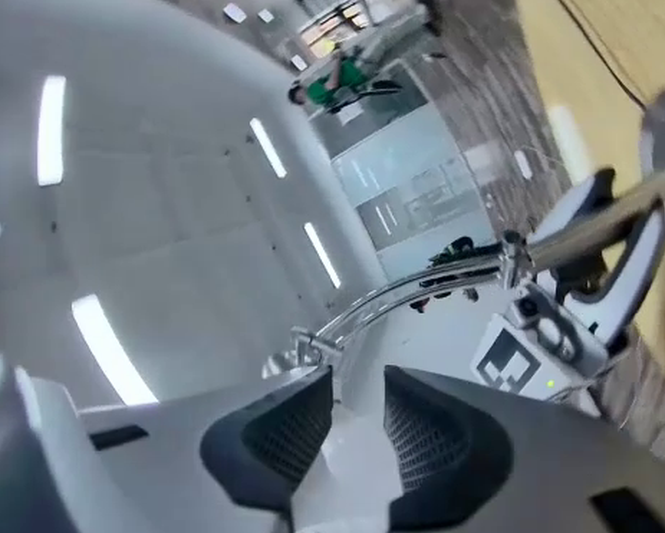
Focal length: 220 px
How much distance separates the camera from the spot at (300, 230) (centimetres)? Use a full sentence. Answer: The distance from the camera to the spot at (300, 230) is 463.6 cm.
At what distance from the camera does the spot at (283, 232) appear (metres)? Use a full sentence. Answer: The estimated depth of the spot at (283, 232) from the camera is 4.184 m.
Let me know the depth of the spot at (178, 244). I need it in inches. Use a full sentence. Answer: Seen from the camera, the spot at (178, 244) lies at a depth of 103.3 in.
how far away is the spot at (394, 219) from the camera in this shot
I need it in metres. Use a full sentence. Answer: In camera coordinates, the spot at (394, 219) has a depth of 4.153 m.
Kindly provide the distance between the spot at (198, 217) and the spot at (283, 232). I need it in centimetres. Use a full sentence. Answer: The distance of the spot at (198, 217) from the spot at (283, 232) is about 159.5 cm.
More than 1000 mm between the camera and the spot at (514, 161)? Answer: Yes.
